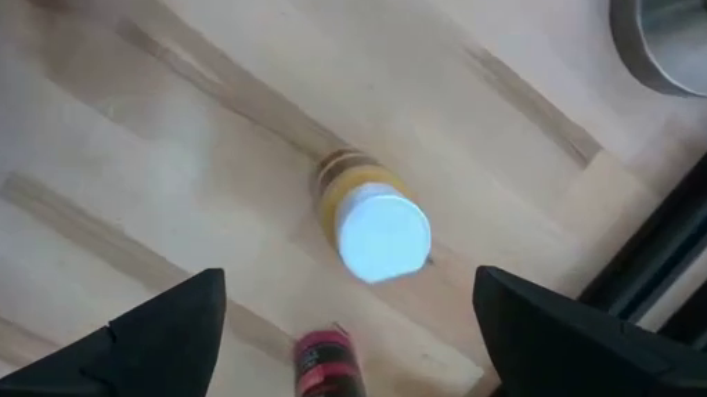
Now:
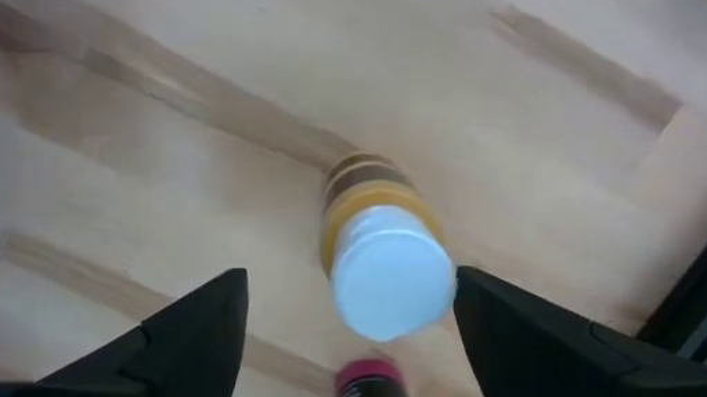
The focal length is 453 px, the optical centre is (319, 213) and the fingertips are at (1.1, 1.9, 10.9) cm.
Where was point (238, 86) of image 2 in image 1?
[252, 74]
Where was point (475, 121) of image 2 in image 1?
[445, 136]
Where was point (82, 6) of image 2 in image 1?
out of view
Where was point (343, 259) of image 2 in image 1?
[349, 216]
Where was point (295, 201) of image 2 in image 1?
[286, 183]
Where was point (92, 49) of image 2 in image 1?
[126, 19]
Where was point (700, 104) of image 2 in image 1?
[615, 152]
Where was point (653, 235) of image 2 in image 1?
[572, 250]
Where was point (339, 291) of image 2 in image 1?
[342, 243]
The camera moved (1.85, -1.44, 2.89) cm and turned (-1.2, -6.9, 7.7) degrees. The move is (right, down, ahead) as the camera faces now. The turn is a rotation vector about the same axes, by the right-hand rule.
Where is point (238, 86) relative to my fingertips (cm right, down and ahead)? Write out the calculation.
Match in image 1: (252, 74)
Lens distortion: small
Without the rotation = (252, 74) rotated by (1.2, 6.9, -7.7) degrees = (288, 72)
Disparity in x = 288 - 238 = 50 px
Pixels from centre = 288 - 319 = -31 px
Depth = (focal length · move right - pixels from centre · move ahead) / disparity = (453 · 1.85 - (-31) · 2.89) / 50 = (838.05 - (-89.59)) / 50 = 927.64 / 50 = 18.6 cm
Right of the camera = (x - centre x) · depth / focal length = (238 - 319) · 18.6 / 453 = -3.3 cm
Down from the camera = (y - centre y) · depth / focal length = (86 - 213) · 18.6 / 453 = -5.2 cm
Offset = (right, down, depth) - fingertips = (-3.3, -5.2, 18.6) - (1.1, 1.9, 10.9) = (-4.4, -7.1, 7.7) cm
Between the fingers? no
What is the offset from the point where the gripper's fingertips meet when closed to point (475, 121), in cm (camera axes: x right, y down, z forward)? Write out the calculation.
Match in image 1: (445, 136)
Lens distortion: small
Without the rotation = (445, 136) rotated by (1.2, 6.9, -7.7) degrees = (494, 102)
Disparity in x = 494 - 475 = 19 px
Pixels from centre = 494 - 319 = 175 px
Depth = (focal length · move right - pixels from centre · move ahead) / disparity = (453 · 1.85 - 175 · 2.89) / 19 = (838.05 - 505.75) / 19 = 332.3 / 19 = 17.5 cm
Right of the camera = (x - centre x) · depth / focal length = (475 - 319) · 17.5 / 453 = 6.0 cm
Down from the camera = (y - centre y) · depth / focal length = (121 - 213) · 17.5 / 453 = -3.6 cm
Offset = (right, down, depth) - fingertips = (6.0, -3.6, 17.5) - (1.1, 1.9, 10.9) = (4.9, -5.5, 6.6) cm
Between the fingers? no
